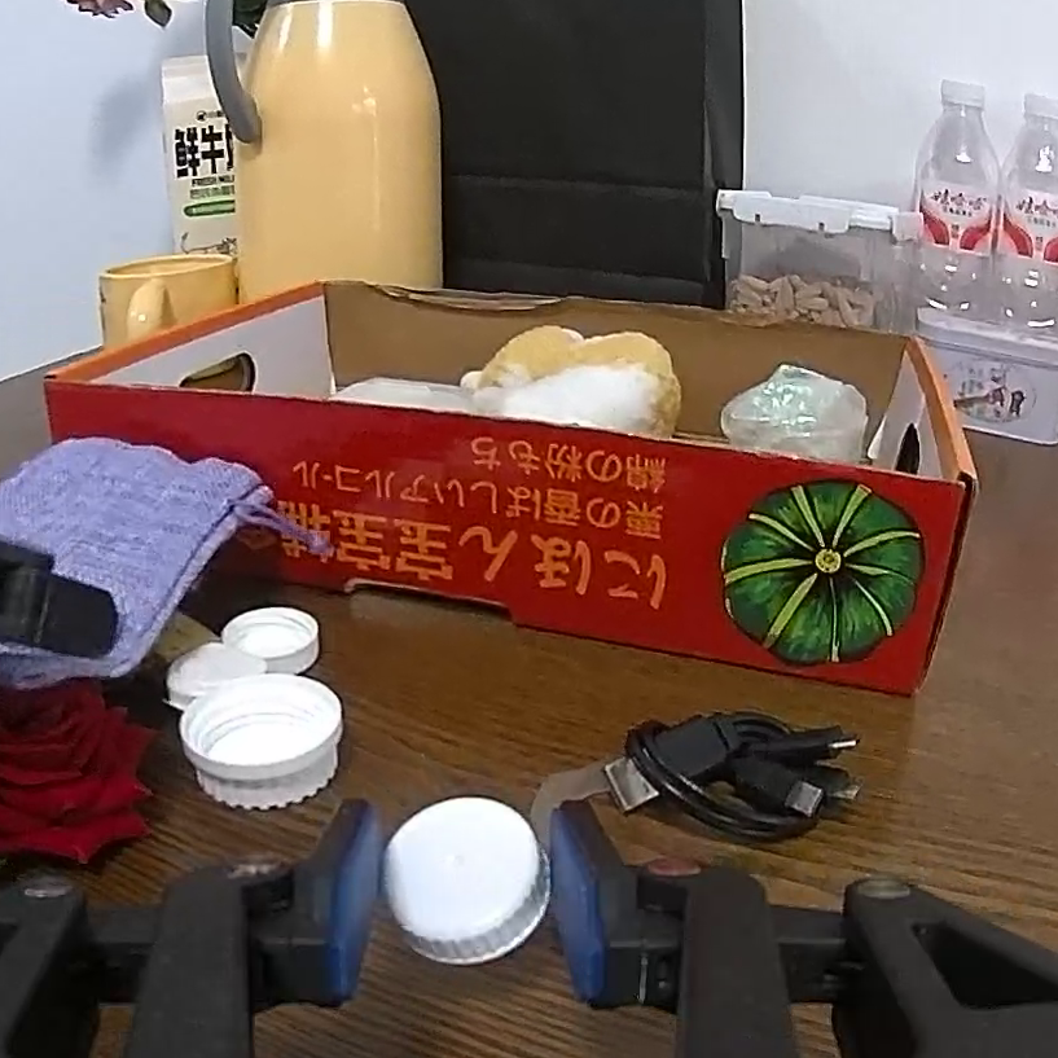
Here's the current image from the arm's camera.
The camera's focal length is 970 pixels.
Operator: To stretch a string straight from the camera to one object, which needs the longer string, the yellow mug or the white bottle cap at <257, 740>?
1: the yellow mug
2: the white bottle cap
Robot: 1
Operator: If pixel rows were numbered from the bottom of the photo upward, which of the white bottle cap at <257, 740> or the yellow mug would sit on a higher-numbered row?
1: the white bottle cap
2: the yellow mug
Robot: 2
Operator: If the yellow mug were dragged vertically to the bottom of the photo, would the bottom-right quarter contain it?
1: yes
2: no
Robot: 2
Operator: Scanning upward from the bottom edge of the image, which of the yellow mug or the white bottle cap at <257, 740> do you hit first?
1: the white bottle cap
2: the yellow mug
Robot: 1
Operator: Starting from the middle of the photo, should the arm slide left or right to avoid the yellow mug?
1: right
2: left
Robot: 1
